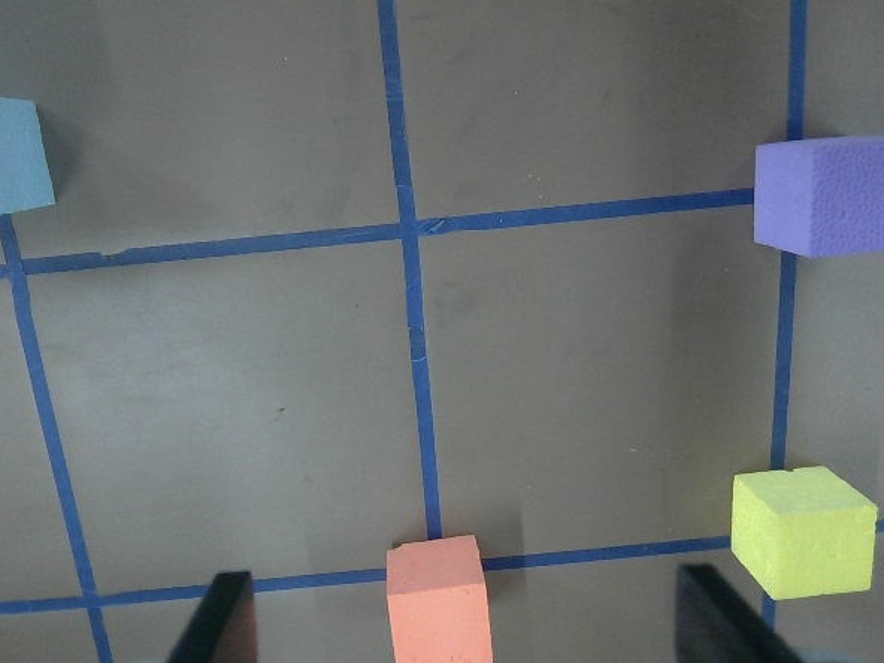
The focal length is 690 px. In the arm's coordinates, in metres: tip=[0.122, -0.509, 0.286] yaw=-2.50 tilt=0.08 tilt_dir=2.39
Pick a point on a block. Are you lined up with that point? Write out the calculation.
Block: at (438, 602)
Spot straight below the gripper: (422, 338)
Error right in the picture ~ 0.005 m
Error up in the picture ~ -0.155 m
Picture right, in the arm's axes = (cos(yaw), sin(yaw)) = (cos(-2.50), sin(-2.50)) = (-0.801, -0.598)
Picture up, in the arm's axes = (-sin(yaw), cos(yaw)) = (0.598, -0.801)
Move = error right * picture right + error up * picture up = 0.005 * (-0.801, -0.598) + (-0.155) * (0.598, -0.801) = (-0.097, 0.121) m
New position = tip + move = (0.122, -0.509) + (-0.097, 0.121) = (0.025, -0.388) m
Length of the move = sqrt((-0.097)**2 + 0.121**2) = 0.155 m
Lined up (within 0.02 m)? 0.155 >= 0.02, so no
